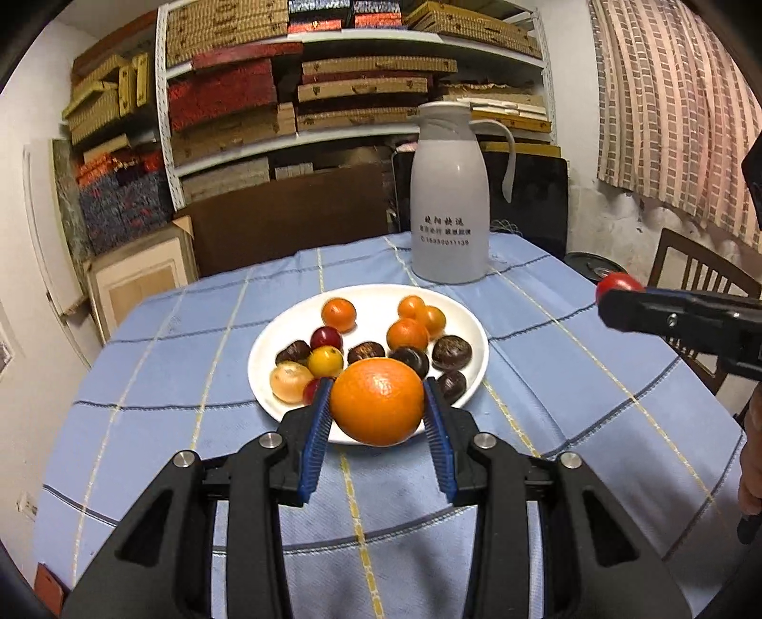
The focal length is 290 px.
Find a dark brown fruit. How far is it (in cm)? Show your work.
Pixel: (422, 362)
Endpoints: (397, 348), (428, 369)
Span in pixels = √((428 − 397)² + (369 − 348)²) = 37 px
Physical span ≈ 3.6 cm
Depth = focal length × physical span ÷ span in pixels = 290 × 3.6 ÷ 37 = 28.2 cm
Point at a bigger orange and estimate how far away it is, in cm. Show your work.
Pixel: (376, 398)
Endpoints: (329, 402), (423, 402)
Span in pixels = 423 − 329 = 94 px
Physical span ≈ 3.5 cm
Depth = focal length × physical span ÷ span in pixels = 290 × 3.5 ÷ 94 = 10.8 cm
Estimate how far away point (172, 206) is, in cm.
99.4
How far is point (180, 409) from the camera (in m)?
0.276
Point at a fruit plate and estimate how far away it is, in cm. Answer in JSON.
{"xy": [376, 302], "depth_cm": 41.0}
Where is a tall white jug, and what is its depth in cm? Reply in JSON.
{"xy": [448, 183], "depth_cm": 39.6}
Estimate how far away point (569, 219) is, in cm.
135.2
